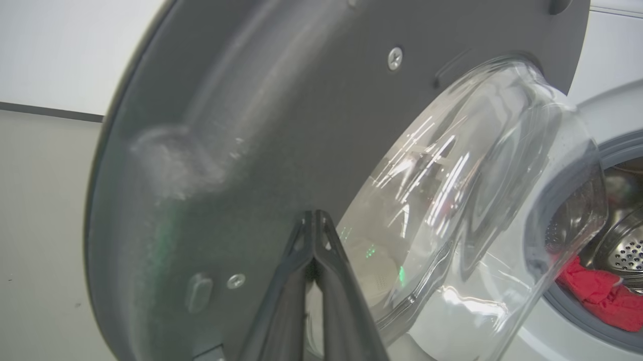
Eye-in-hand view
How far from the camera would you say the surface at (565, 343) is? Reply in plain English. The surface at (565, 343) lies at roughly 39.7 cm from the camera.
